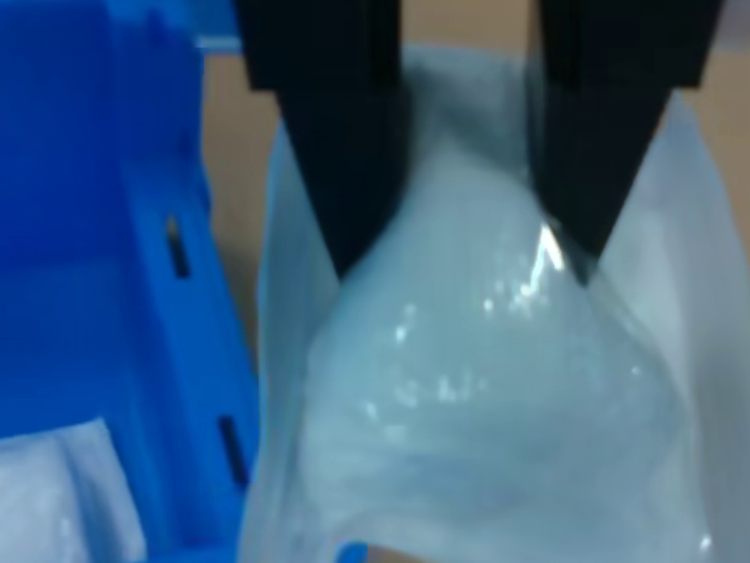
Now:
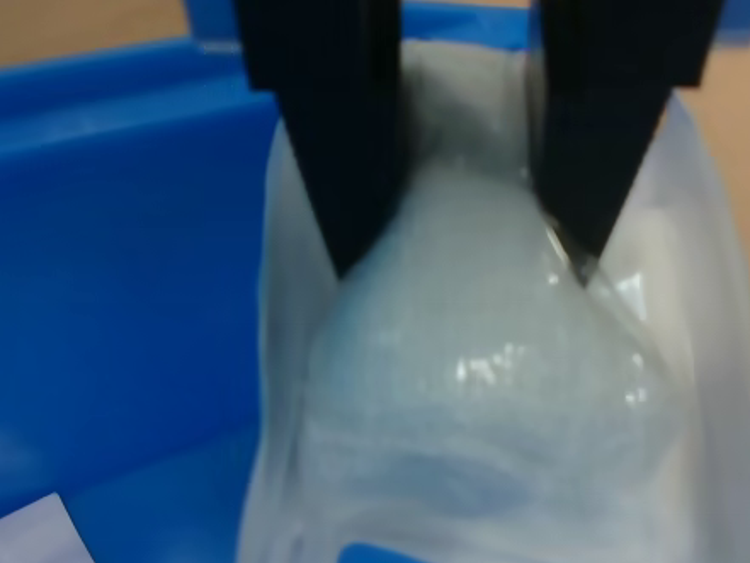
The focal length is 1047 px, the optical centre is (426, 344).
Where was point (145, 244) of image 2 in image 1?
out of view
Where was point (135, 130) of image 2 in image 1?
out of view
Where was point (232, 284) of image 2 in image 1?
out of view
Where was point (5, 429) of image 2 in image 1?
out of view
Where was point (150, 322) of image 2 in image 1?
out of view
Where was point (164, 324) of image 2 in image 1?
out of view
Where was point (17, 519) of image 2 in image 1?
out of view
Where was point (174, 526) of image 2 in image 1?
out of view
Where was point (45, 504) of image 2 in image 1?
out of view
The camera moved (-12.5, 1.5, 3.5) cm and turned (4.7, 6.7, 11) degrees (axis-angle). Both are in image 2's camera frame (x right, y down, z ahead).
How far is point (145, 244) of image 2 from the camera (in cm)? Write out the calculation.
Same point in image 1: out of view, so can't triangulate
Estimated depth ≈ 18.6 cm
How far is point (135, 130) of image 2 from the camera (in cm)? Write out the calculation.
Same point in image 1: out of view, so can't triangulate
Estimated depth ≈ 16.3 cm
